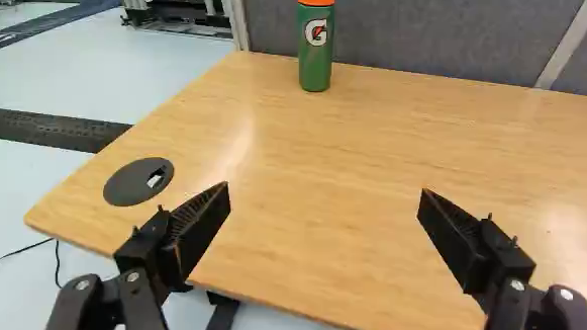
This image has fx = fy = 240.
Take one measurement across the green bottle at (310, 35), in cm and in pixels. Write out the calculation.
Actual span ≈ 6.9 cm
Edge pixels: (299, 35), (332, 35)
Apparent span = 332 - 299 = 33 px
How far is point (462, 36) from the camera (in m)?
0.614
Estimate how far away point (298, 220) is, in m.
0.327
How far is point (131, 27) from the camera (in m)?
2.967
